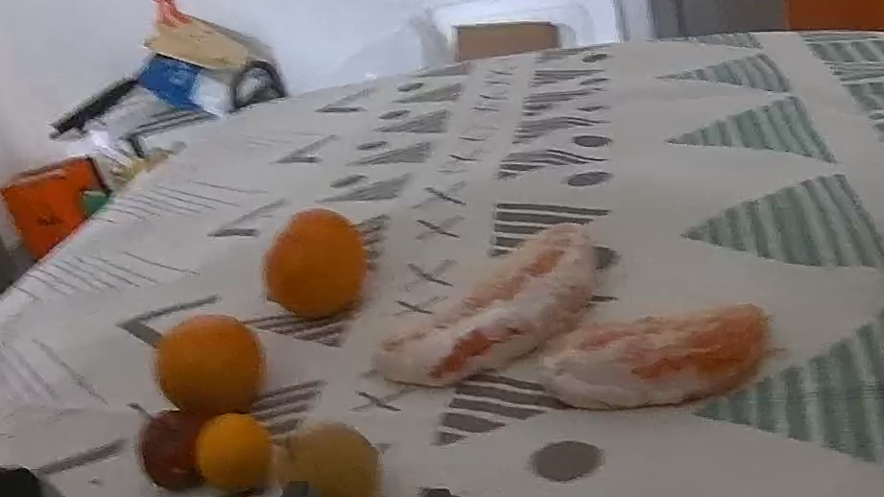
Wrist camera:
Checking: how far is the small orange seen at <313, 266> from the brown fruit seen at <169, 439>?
It's about 8.5 cm.
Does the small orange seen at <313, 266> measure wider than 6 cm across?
No.
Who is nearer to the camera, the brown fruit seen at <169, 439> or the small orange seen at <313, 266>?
That would be the brown fruit.
